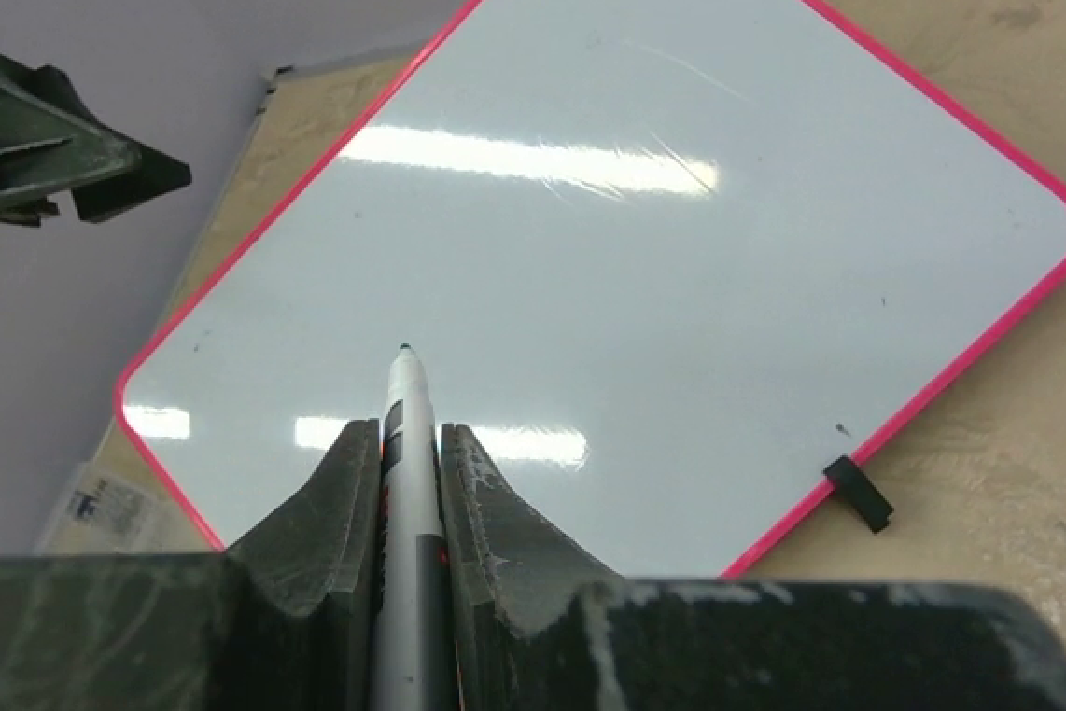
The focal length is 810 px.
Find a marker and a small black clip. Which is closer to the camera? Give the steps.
Marker: pixel (413, 698), depth ≈ 8.0 cm
Small black clip: pixel (854, 487), depth ≈ 35.6 cm
Compare the depths: 8.0 < 35.6
Closer: marker
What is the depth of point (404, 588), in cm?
9.5
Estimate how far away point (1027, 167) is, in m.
0.36
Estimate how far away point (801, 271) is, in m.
0.38
